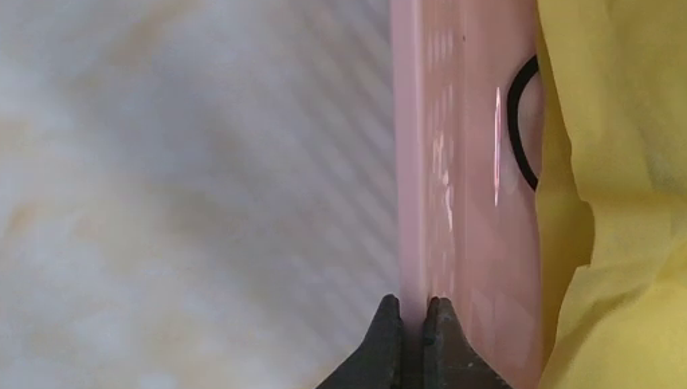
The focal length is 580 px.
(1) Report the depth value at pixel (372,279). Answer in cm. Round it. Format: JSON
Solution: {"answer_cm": 22}
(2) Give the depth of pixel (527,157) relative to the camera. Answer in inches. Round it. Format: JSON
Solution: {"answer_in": 7}
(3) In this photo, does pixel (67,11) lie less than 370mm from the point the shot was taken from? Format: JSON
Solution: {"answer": true}
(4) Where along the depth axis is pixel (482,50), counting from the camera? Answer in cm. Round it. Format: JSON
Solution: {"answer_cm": 18}
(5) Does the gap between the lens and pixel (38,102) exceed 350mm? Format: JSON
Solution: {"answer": false}
